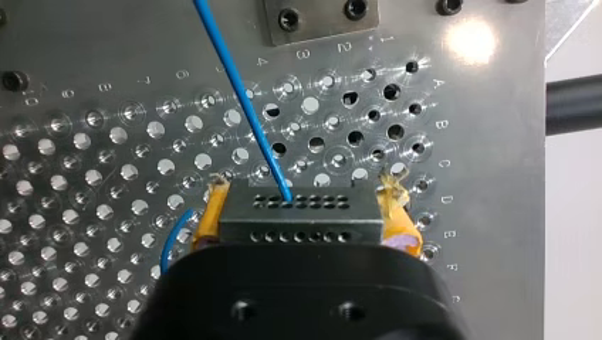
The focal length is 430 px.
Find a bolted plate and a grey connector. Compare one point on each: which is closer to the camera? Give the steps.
Bolted plate: at (320, 17), depth: about 20.3 cm
Grey connector: at (298, 211), depth: about 10.8 cm
Comparison: 10.8 < 20.3
Answer: grey connector
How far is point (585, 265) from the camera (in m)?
0.28
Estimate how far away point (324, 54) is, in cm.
21.1
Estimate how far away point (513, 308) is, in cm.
26.4
